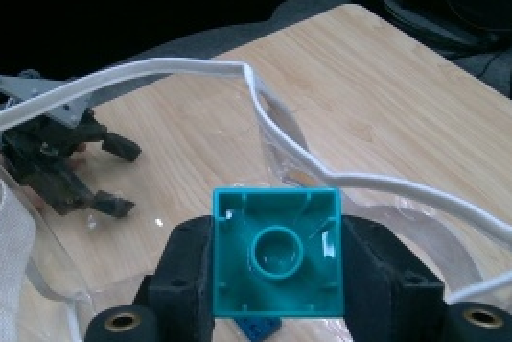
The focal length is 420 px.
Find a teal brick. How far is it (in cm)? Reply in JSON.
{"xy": [277, 254], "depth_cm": 11.0}
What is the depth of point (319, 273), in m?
0.106
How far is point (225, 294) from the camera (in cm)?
10.7
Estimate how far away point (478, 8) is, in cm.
148.3
